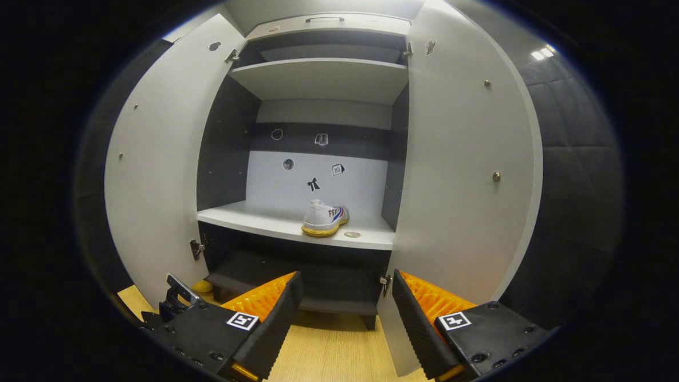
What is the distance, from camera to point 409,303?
0.291ft

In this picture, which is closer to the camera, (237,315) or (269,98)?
(237,315)

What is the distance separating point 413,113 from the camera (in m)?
0.287

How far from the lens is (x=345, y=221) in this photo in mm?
455

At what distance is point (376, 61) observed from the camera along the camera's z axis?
33.0cm

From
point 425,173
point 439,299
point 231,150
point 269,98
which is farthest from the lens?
point 269,98

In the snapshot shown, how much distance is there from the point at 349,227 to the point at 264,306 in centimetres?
35.6

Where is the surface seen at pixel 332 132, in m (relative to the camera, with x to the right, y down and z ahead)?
(-0.027, -0.224, 0.591)

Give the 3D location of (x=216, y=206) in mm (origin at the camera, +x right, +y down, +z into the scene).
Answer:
(-365, 47, 452)

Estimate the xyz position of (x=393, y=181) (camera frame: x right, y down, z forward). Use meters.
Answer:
(0.147, -0.031, 0.481)

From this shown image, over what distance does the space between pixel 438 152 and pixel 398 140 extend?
28.4 centimetres

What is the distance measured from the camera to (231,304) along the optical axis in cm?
7.4

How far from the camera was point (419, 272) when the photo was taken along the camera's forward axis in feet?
0.658

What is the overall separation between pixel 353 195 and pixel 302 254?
28.9 centimetres

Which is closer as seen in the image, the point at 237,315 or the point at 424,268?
the point at 237,315

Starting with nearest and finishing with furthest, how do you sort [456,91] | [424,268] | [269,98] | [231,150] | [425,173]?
[456,91]
[424,268]
[425,173]
[231,150]
[269,98]

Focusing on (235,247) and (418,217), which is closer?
(418,217)

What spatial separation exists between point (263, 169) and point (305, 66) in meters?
0.414

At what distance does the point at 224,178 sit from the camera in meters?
0.478

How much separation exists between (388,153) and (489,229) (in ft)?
1.699

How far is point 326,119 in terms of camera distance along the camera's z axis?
58.8 cm

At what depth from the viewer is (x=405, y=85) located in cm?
40.6

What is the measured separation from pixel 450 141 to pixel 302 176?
0.503 meters
